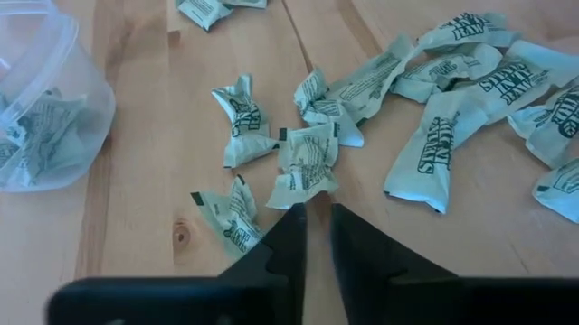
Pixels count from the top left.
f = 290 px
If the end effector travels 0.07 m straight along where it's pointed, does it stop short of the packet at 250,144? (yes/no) No.
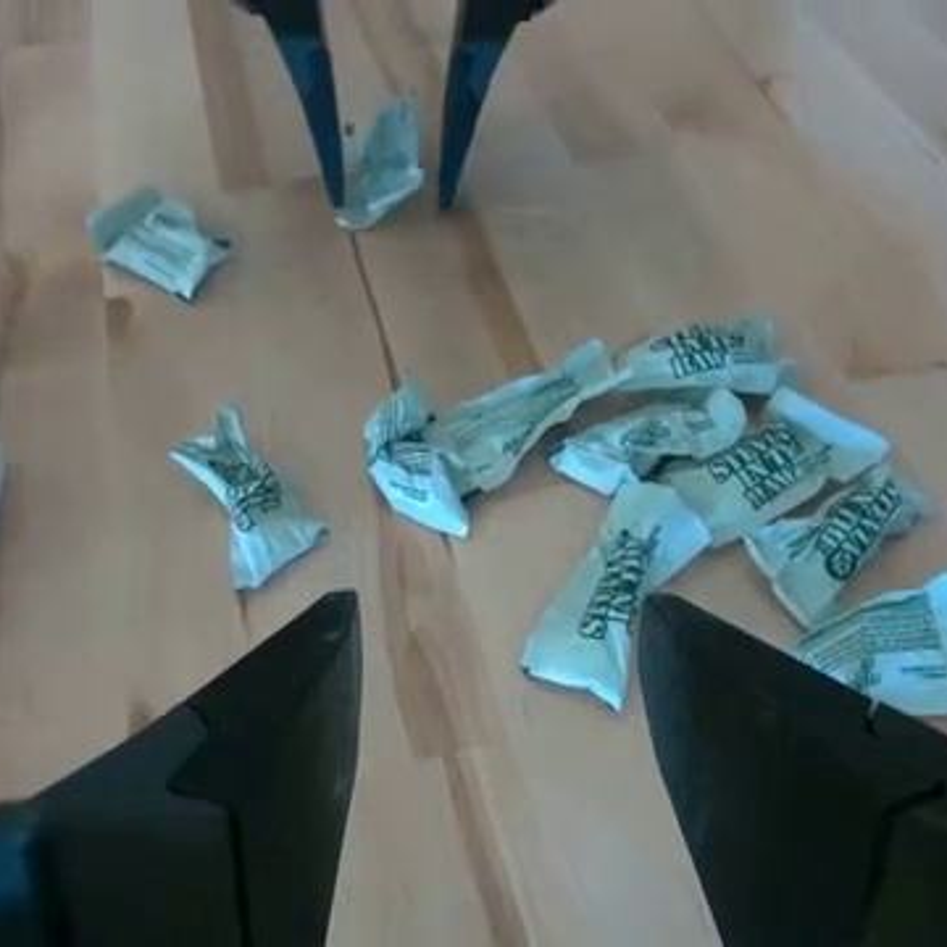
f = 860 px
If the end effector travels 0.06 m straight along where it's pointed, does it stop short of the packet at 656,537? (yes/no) Yes.
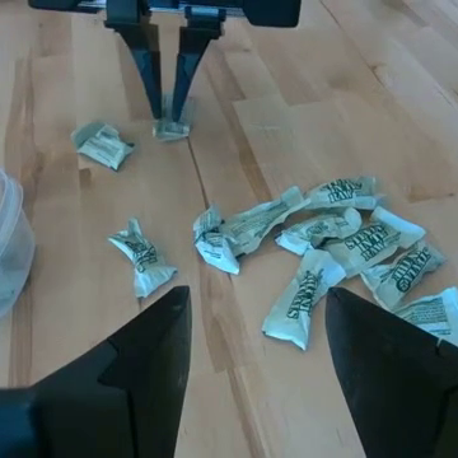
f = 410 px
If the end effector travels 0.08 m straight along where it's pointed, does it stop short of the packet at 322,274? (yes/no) Yes.
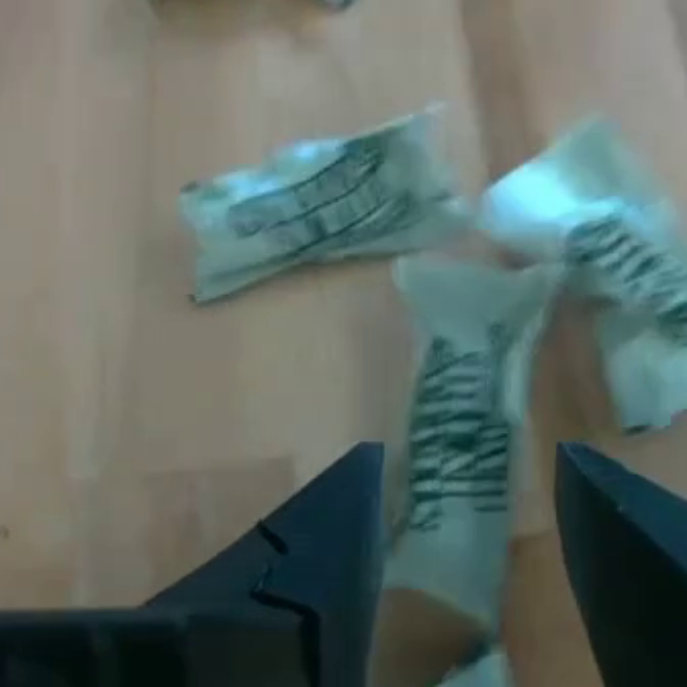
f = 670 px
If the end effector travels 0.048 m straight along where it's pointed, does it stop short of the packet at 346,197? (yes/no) No.
